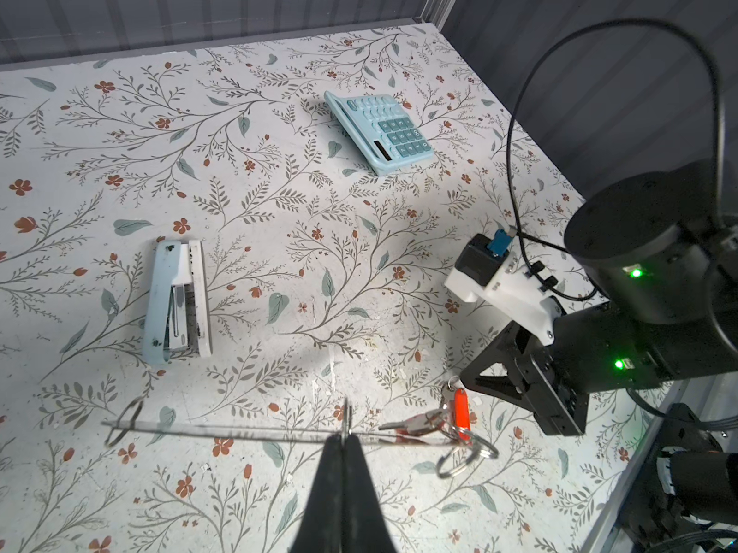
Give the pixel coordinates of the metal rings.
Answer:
[467,455]

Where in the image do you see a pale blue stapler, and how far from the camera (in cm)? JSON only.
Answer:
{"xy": [178, 298], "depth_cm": 25.3}

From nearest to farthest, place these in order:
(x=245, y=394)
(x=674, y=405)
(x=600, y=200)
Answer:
(x=600, y=200) → (x=245, y=394) → (x=674, y=405)

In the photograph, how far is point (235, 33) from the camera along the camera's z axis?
0.461 meters

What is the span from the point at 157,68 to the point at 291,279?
0.311 metres

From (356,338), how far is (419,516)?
0.158m

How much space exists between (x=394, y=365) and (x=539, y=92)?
0.575m

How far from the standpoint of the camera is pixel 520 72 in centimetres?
62.4

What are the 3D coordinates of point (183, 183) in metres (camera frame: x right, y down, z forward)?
(-0.204, -0.095, 0.323)

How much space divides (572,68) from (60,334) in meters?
0.781

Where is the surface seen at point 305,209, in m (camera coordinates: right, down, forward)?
(-0.078, -0.074, 0.367)

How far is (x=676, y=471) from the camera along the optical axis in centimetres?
37.9

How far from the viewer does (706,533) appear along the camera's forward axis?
14.33 inches

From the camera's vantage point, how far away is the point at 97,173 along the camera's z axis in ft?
0.961

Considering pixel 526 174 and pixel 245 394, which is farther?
pixel 526 174

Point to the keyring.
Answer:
[461,408]

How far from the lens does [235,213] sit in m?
0.332

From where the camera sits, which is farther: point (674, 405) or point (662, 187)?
point (674, 405)

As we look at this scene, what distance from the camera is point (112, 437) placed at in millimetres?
223

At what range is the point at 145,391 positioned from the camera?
241 millimetres
